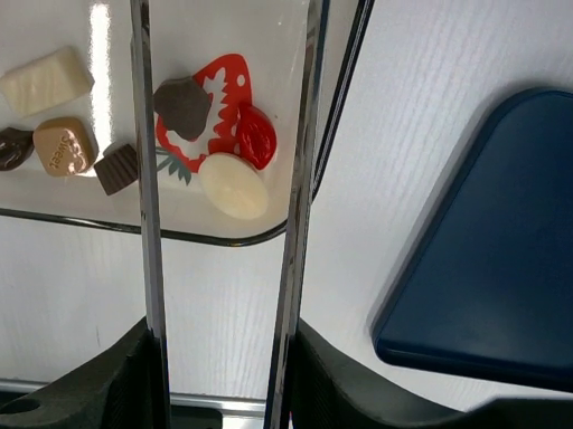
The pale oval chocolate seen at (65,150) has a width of 26 millimeters.
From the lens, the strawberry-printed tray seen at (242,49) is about 196 millimeters away.
